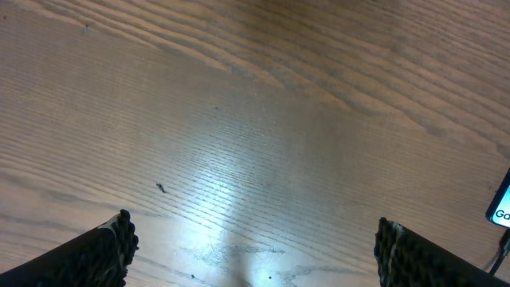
required lateral move for the phone at pixel (x=498, y=211) = right
fingertip advance needed to reach the phone at pixel (x=498, y=211) = 156 millimetres
